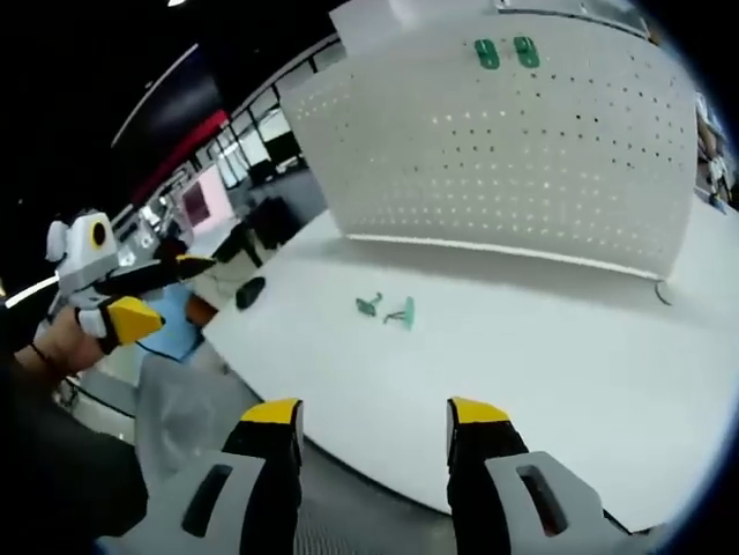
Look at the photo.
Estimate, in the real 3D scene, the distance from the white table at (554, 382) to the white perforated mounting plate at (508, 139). 30.2 cm
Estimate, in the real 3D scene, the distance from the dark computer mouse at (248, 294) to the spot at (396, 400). 42.5 cm
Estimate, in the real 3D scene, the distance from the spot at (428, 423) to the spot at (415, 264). 27.4 cm
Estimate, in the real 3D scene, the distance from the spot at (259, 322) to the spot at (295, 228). 252.2 cm
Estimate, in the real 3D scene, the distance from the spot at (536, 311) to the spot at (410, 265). 22.9 cm
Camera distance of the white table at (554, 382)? 19.8 cm
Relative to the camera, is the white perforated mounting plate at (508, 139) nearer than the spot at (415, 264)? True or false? true
